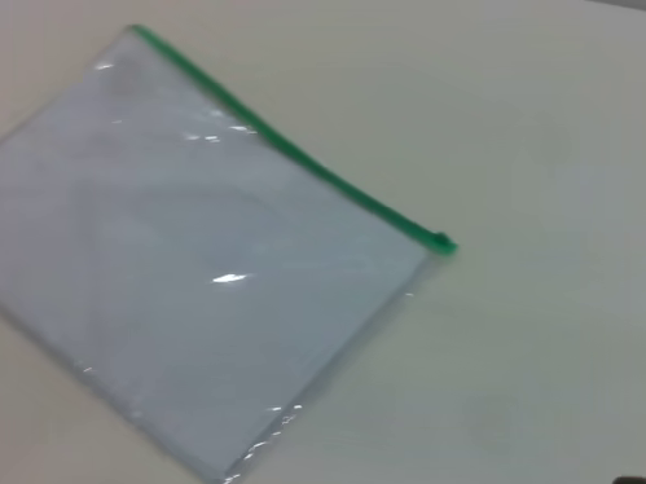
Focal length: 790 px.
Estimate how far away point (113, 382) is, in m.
0.494
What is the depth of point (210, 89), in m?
0.617
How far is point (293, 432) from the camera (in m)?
0.486
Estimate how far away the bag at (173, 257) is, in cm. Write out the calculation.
Actual size: about 22.7 cm
Opposite edges: (76, 373), (277, 136)
Apparent size = sqrt((277 - 76)^2 + (373 - 136)^2) = 311 px
Distance = focal length * actual size / apparent size = 790 * 22.7 / 311 = 57.7 cm
